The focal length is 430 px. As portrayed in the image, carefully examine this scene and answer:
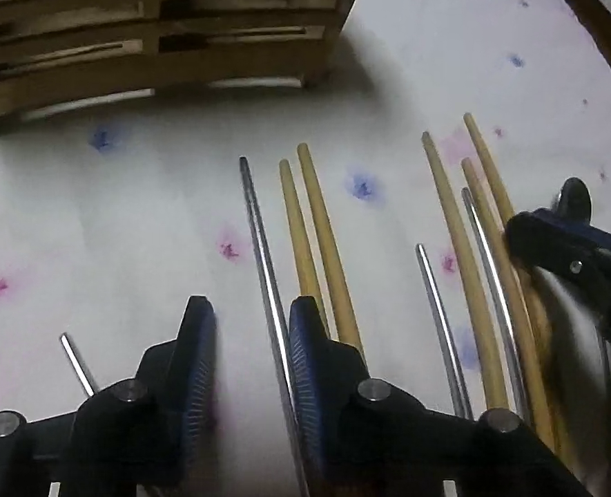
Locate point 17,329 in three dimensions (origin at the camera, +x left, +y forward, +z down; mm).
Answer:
(76, 95, 24)

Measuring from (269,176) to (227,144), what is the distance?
0.058 feet

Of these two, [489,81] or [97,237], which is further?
[489,81]

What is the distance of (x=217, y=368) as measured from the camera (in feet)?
0.356

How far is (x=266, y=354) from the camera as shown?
0.372 ft

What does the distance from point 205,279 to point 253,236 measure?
0.064 ft

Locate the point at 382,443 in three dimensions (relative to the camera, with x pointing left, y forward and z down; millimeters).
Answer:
(-15, 73, 36)

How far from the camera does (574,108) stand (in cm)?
20.3

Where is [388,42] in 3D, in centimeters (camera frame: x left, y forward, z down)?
(-4.0, 17.6, -9.2)

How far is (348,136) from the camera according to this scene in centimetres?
14.8

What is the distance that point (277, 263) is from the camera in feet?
0.408

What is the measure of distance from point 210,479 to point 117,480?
1.78 inches

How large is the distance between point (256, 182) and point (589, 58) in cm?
27.6

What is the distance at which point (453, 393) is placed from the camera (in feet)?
0.412

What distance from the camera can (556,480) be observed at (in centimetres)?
5.9

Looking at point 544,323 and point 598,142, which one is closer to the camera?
point 544,323

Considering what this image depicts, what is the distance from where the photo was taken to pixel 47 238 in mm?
106

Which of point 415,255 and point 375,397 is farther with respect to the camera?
point 415,255

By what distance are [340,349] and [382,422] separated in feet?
0.079

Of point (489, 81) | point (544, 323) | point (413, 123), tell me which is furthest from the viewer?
point (489, 81)

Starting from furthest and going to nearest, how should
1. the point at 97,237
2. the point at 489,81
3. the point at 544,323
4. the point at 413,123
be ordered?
1. the point at 489,81
2. the point at 413,123
3. the point at 544,323
4. the point at 97,237

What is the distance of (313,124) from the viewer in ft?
0.481

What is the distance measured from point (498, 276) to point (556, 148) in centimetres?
8.8
